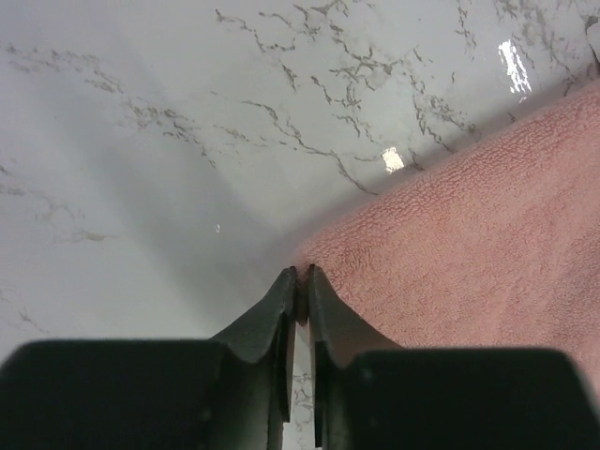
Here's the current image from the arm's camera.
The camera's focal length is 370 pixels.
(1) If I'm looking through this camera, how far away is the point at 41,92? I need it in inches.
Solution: 5.4 inches
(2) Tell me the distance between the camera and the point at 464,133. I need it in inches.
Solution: 6.3 inches
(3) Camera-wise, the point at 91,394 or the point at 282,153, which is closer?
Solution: the point at 91,394
